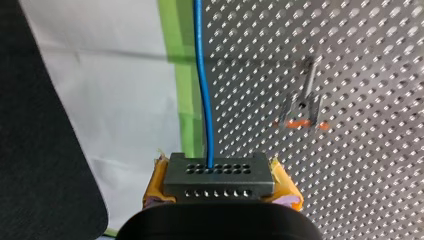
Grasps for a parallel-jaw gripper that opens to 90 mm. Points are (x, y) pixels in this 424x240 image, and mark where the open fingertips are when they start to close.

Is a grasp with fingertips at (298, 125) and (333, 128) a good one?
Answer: No

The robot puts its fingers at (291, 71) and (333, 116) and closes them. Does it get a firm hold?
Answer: Yes

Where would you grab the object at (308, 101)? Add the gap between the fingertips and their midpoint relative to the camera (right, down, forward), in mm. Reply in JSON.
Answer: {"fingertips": [[293, 105], [332, 104]], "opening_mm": 43, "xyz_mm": [116, -27, 352]}

